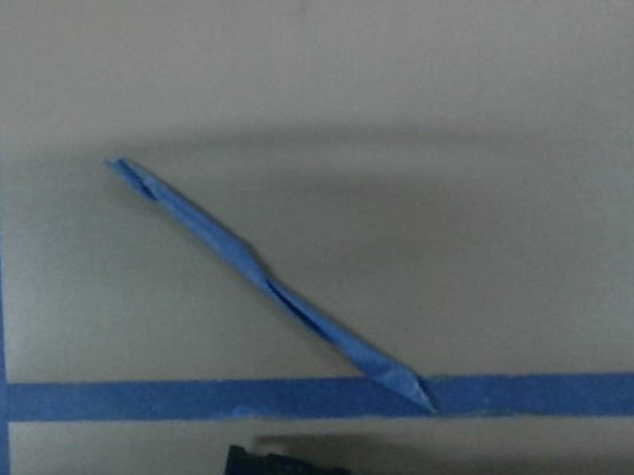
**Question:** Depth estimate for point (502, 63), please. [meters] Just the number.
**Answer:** 0.161

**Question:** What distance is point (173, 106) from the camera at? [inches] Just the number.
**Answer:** 6.6

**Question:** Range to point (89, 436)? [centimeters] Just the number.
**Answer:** 16.5

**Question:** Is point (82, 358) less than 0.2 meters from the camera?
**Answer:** Yes

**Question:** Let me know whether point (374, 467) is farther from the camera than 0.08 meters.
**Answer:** Yes

